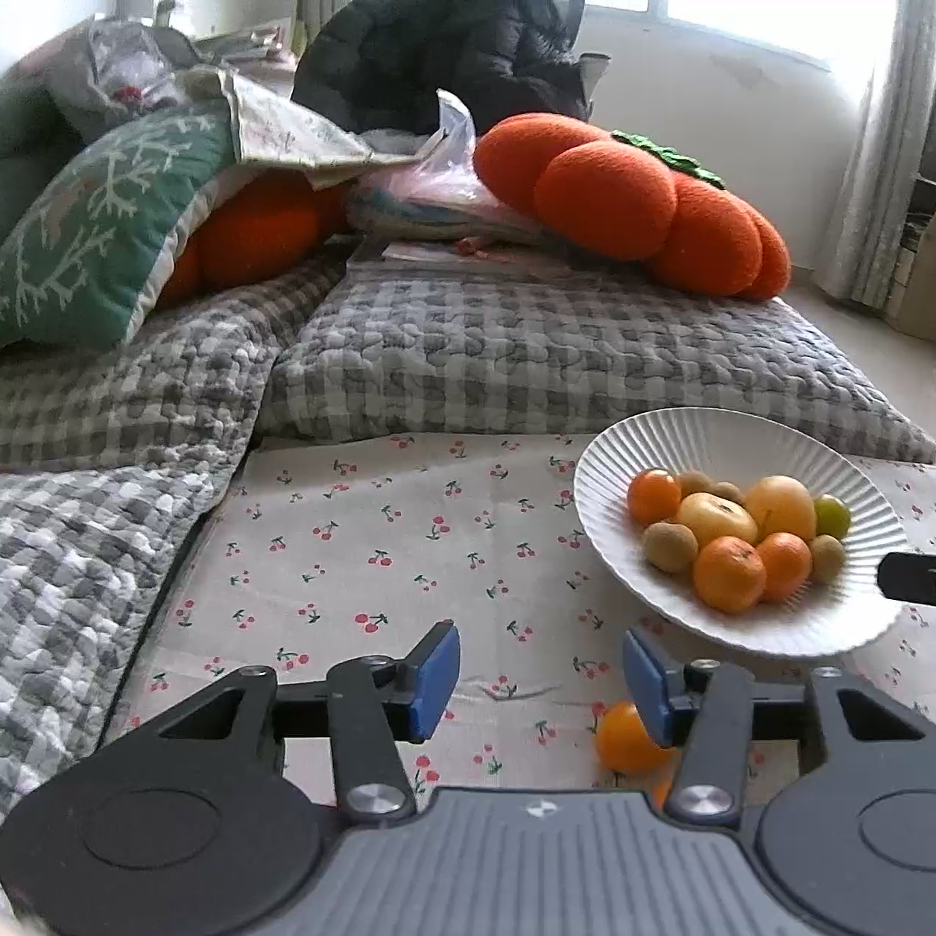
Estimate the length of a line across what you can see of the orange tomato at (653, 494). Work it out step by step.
Physical span ≈ 3.3 cm
Edge pixels: (627, 504), (680, 485)
Span in the image = sqrt((680 - 627)^2 + (504 - 485)^2) = 56 px
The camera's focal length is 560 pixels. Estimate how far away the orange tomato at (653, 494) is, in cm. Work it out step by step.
Depth = focal length * physical span / span in the image = 560 * 3.3 / 56 = 33.0 cm
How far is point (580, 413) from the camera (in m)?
0.41
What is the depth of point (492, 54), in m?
0.86
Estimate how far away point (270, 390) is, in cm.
37.6
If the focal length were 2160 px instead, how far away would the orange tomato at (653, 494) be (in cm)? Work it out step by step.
Depth = focal length * physical span / span in the image = 2160 * 3.3 / 56 = 127.3 cm
